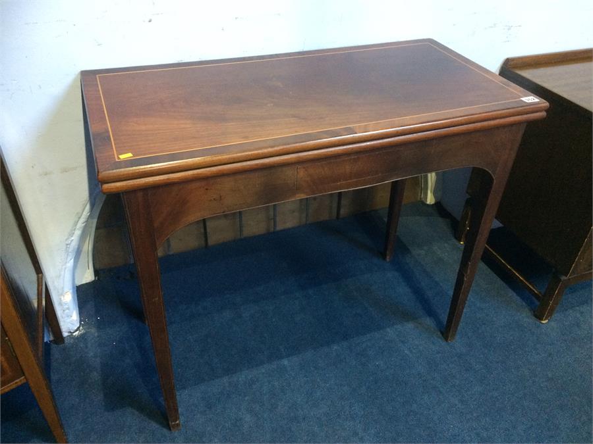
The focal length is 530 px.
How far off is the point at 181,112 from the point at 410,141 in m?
0.48

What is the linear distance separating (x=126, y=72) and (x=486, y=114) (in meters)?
0.85

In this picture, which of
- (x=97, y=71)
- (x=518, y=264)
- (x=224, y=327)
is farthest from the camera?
(x=518, y=264)

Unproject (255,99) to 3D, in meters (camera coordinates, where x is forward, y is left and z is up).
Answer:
(1.18, 0.09, 0.27)

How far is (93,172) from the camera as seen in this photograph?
4.79 ft

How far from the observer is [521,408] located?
144cm

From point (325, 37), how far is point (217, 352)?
97 cm

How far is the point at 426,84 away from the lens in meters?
1.28

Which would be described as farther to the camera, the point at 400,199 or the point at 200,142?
the point at 400,199

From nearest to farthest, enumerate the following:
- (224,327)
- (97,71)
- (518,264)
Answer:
(97,71) < (224,327) < (518,264)

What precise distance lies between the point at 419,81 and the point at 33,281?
1.11 m

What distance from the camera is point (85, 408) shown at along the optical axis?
139cm

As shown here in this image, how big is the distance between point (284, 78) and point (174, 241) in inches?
31.2

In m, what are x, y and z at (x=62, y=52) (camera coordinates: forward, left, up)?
(1.26, 0.56, 0.40)

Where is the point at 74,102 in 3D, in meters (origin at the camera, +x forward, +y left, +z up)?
(1.33, 0.56, 0.30)

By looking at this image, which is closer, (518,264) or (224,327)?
(224,327)

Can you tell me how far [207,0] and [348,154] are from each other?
1.96 feet

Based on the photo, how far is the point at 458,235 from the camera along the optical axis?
2.01 meters

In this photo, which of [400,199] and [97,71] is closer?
[97,71]

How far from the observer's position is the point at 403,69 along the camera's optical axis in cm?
137

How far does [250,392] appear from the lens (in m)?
1.45

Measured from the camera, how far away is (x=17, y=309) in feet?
3.51

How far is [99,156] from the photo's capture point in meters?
0.93
